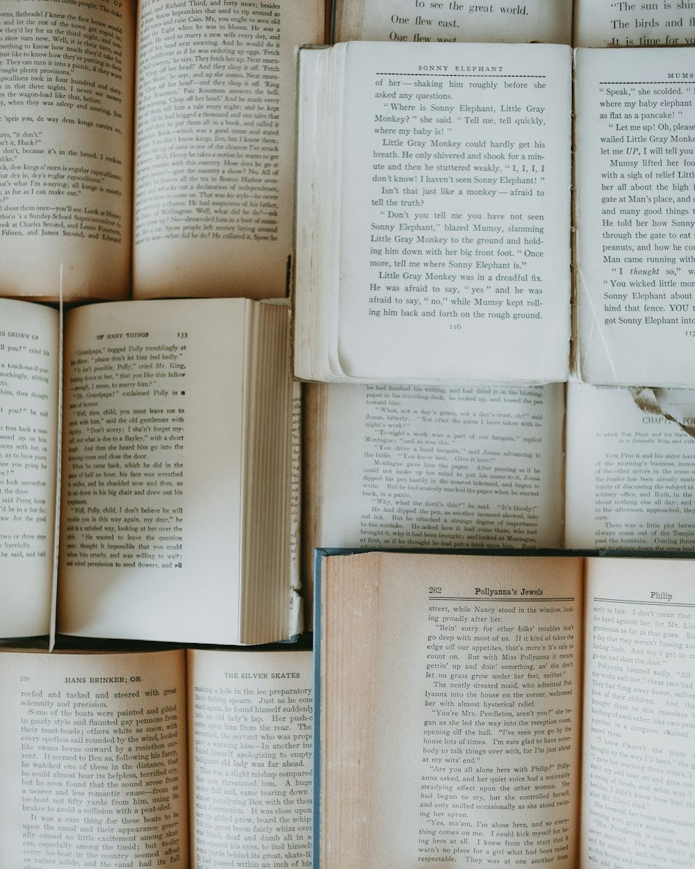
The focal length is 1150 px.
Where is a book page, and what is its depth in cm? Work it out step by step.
Position in the image: (153, 471)
Opposite edges: (148, 638), (158, 302)
Span in the image = sqrt((158 - 148)^2 + (638 - 302)^2) = 336 px
Real span: about 19.0 cm
Distance = focal length * real span / span in the image = 1150 * 19.0 / 336 = 65.0 cm
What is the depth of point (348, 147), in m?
0.629
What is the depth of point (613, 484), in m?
0.670
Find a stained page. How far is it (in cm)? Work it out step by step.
Position in the image: (454, 215)
Opposite edges: (451, 379), (459, 48)
Span in the image = sqrt((459 - 451)^2 + (379 - 48)^2) = 331 px
Real span: about 18.0 cm
Distance = focal length * real span / span in the image = 1150 * 18.0 / 331 = 62.5 cm
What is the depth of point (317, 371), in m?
0.641
